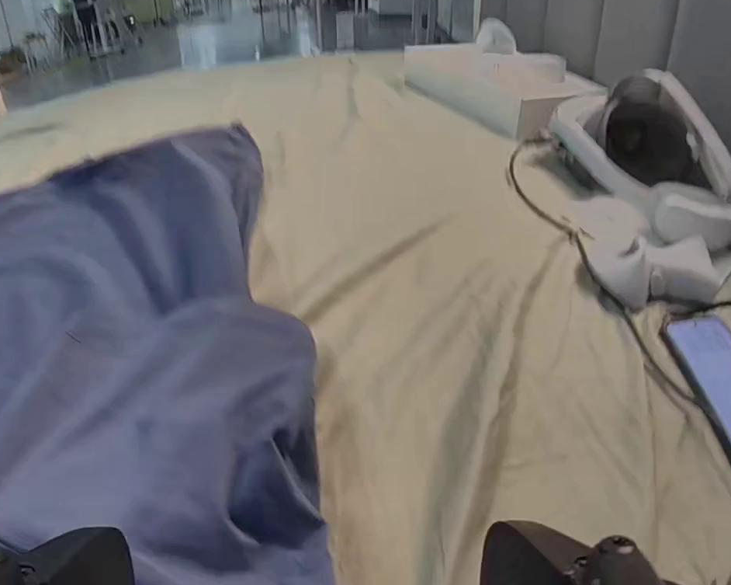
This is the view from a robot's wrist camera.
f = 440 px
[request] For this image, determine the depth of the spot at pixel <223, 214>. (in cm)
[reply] The spot at pixel <223, 214> sits about 33cm away.
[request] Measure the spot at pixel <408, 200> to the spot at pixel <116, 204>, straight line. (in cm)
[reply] Straight line: 28cm.
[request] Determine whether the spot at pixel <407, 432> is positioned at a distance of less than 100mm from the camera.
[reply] No.
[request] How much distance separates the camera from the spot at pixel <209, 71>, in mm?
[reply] It's 858mm away.
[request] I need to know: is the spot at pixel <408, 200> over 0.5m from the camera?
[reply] No.
